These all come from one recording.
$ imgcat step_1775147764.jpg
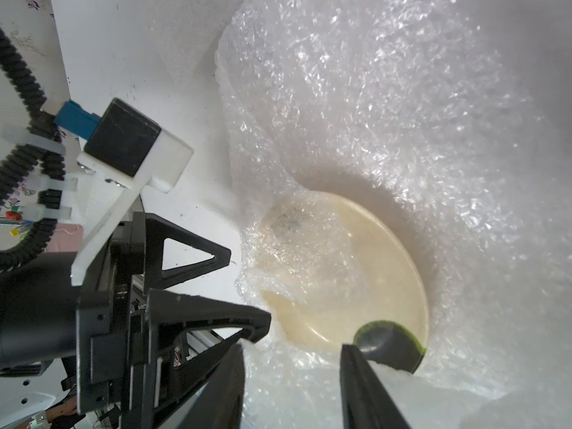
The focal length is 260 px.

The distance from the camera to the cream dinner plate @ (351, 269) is 20.8 cm.
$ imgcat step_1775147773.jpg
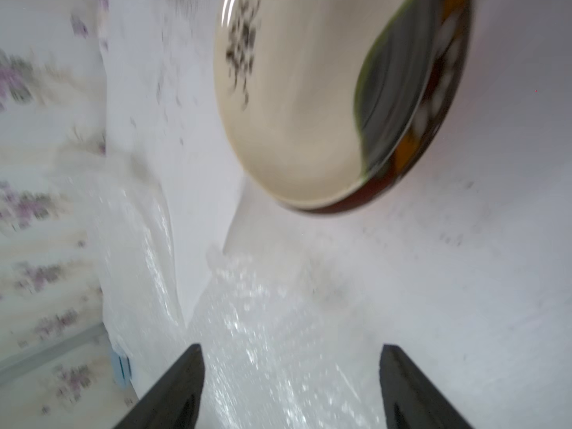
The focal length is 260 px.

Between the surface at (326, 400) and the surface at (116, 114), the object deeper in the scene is the surface at (116, 114).
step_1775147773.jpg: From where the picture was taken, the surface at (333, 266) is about 20.1 cm away.
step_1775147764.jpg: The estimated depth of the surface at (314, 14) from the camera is 17.8 cm.
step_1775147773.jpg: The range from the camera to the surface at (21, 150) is 42.9 cm.
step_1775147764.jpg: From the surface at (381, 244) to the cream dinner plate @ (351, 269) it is 3.4 cm.
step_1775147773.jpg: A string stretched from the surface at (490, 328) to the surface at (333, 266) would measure 9.6 cm.
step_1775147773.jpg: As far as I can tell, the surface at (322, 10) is 14.8 cm from the camera.
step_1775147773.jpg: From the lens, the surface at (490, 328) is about 14.3 cm away.
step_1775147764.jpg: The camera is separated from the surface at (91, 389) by 13.1 cm.
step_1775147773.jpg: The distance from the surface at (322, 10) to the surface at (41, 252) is 71.6 cm.
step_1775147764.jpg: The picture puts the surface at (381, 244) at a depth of 18.7 cm.
